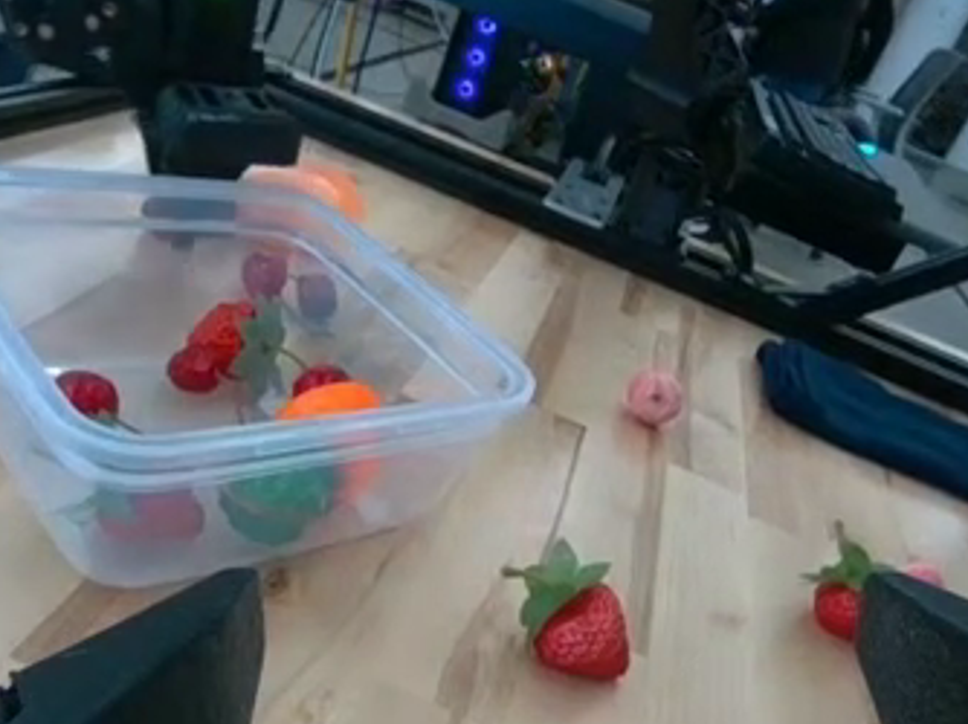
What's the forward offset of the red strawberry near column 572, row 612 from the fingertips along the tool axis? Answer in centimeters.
20.3 cm

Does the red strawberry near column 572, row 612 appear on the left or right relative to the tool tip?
right

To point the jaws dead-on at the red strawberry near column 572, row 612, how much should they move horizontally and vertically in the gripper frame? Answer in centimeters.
right 2.2 cm, down 11.6 cm

